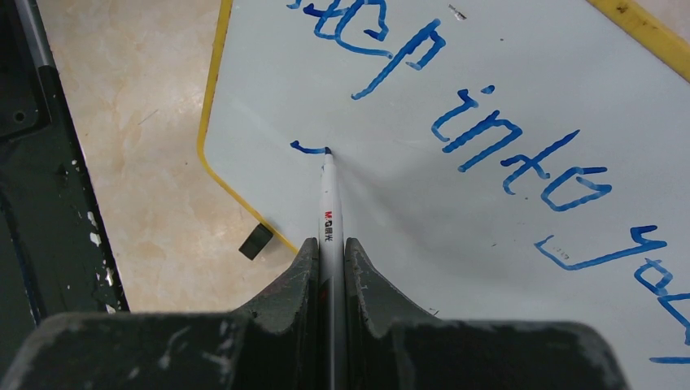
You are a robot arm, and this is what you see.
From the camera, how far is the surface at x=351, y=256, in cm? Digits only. 11.6
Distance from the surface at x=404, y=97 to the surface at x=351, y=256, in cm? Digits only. 7.0
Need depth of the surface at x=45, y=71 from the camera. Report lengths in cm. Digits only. 28.1
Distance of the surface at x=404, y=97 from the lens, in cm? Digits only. 14.3
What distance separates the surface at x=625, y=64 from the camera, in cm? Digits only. 10.1
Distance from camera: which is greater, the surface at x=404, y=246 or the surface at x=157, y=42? surface at x=157, y=42
